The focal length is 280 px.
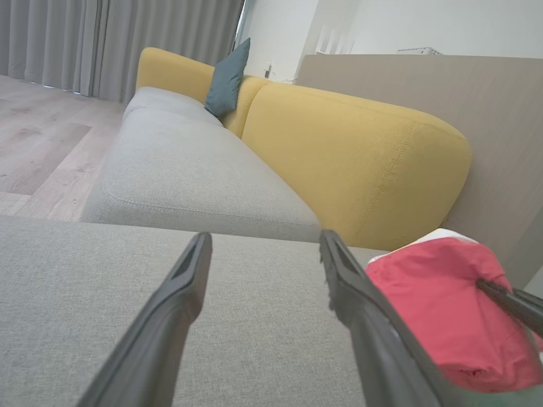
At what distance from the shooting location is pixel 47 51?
2.758 metres

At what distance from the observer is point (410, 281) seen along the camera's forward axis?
31.7 cm

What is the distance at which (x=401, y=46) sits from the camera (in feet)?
4.746

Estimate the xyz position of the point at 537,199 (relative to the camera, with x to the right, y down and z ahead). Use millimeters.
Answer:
(625, -9, 642)

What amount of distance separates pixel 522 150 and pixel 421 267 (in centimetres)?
61.4

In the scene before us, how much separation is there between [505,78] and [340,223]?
0.587 metres

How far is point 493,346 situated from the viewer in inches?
9.96

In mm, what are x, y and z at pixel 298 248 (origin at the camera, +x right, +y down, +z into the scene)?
(49, 80, 489)

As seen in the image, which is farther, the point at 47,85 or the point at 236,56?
the point at 47,85

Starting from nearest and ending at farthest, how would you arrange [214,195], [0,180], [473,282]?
[473,282]
[214,195]
[0,180]

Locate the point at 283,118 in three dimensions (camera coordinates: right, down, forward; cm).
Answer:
(4.8, -35.7, 118.6)

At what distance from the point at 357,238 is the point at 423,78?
657 millimetres

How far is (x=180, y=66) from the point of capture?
98.61 inches

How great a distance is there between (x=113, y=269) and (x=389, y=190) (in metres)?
0.614

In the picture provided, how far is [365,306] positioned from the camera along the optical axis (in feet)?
0.236

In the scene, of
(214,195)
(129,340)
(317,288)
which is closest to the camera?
(129,340)

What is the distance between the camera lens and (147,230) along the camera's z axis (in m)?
0.397

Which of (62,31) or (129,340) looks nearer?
(129,340)

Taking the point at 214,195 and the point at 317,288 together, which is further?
the point at 214,195

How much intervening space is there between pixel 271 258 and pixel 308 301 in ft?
0.327

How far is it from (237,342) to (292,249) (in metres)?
0.241

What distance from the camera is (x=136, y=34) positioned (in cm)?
301.7

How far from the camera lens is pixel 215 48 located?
3370 millimetres
